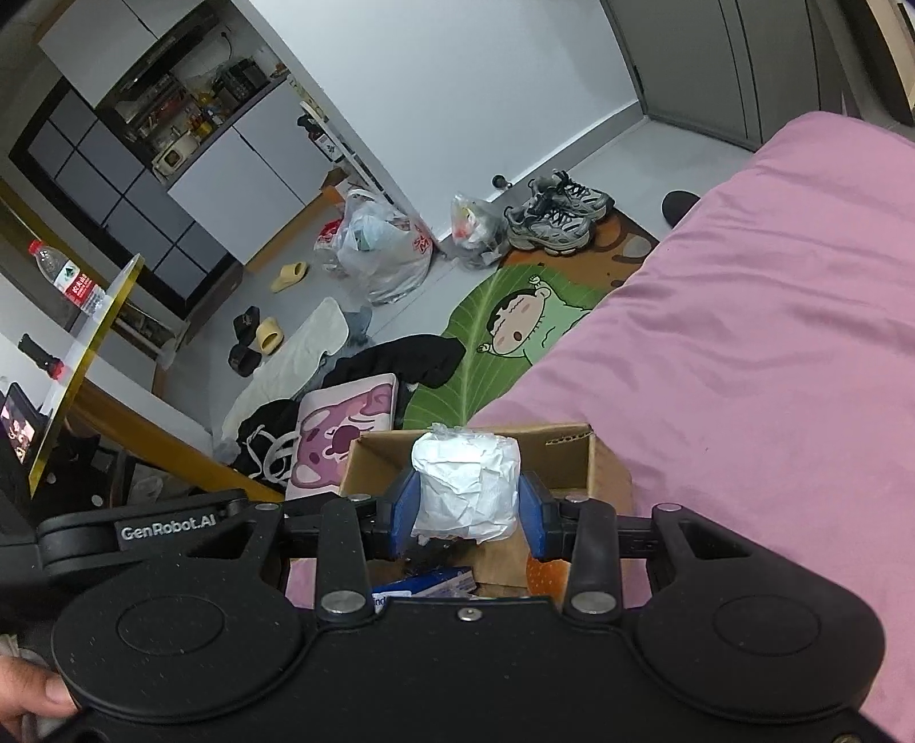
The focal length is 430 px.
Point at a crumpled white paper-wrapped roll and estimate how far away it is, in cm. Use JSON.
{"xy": [466, 486], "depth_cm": 12.9}
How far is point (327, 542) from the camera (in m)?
0.07
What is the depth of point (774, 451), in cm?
21.4
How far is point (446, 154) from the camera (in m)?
1.06
